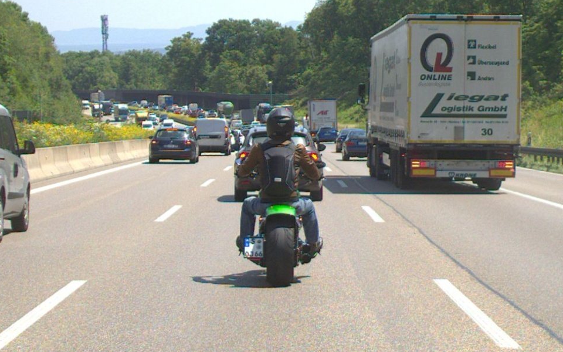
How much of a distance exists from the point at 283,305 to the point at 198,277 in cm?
321

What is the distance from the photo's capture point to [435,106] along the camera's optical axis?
1741 inches

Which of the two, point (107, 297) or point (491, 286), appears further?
point (491, 286)

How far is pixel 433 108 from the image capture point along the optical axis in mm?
43898

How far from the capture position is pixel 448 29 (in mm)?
44120

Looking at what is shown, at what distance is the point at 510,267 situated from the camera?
855 inches

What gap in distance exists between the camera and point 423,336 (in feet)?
47.9

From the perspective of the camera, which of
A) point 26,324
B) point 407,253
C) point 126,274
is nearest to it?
point 26,324

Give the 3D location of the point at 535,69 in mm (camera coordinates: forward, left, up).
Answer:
(44174, -5592, 2332)

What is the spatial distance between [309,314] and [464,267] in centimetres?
547

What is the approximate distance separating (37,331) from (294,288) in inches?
142

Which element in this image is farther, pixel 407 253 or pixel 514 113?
pixel 514 113

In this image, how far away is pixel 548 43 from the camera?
44.1 meters

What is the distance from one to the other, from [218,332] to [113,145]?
55.2m

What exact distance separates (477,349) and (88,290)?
5.72m

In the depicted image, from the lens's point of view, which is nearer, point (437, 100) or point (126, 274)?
point (126, 274)

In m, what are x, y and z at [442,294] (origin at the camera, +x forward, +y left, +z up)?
(18.04, -1.45, -1.06)

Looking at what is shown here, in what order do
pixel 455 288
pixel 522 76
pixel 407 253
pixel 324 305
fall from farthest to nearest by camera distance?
pixel 522 76, pixel 407 253, pixel 455 288, pixel 324 305

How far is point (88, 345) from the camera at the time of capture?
1392 centimetres

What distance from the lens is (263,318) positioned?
52.1 ft

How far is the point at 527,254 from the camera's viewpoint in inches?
942

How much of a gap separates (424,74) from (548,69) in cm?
280

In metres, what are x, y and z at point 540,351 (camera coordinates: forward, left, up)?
(13.62, -1.75, -1.18)
